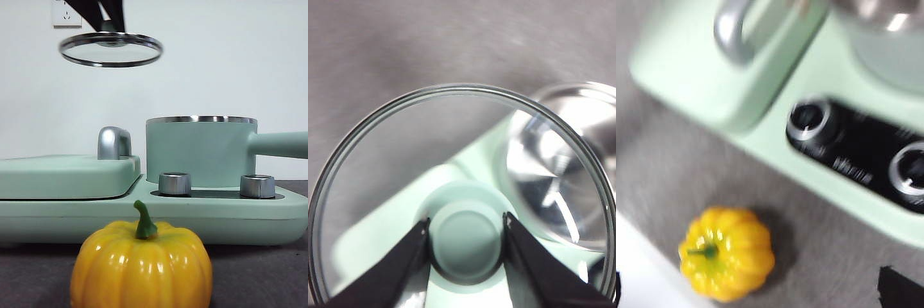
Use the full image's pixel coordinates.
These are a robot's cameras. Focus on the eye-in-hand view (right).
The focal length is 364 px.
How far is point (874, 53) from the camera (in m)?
0.222
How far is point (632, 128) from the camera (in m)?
0.475
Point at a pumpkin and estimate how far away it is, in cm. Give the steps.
Location: (725, 253)
Edge pixels: (690, 284), (762, 224)
Apparent size = sqrt((762 - 690)^2 + (284 - 224)^2) = 94 px
Real size: about 8.0 cm
Distance = focal length * real size / apparent size = 364 * 8.0 / 94 = 31.0 cm
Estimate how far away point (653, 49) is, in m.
0.353
